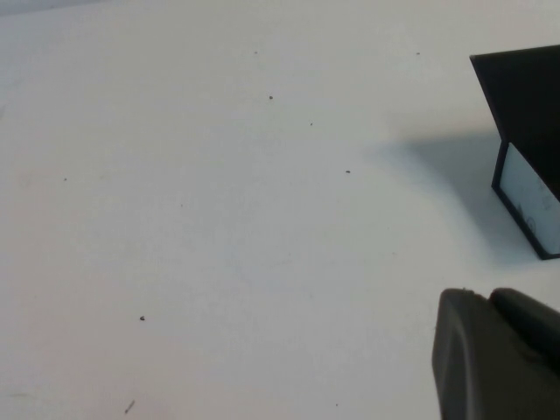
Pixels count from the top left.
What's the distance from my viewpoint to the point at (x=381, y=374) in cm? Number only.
28
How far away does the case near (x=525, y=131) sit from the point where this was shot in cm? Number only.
32
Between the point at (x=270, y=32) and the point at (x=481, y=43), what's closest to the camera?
point at (x=481, y=43)
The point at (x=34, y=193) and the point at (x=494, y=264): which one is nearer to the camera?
point at (x=494, y=264)
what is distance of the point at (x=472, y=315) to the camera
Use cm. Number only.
10
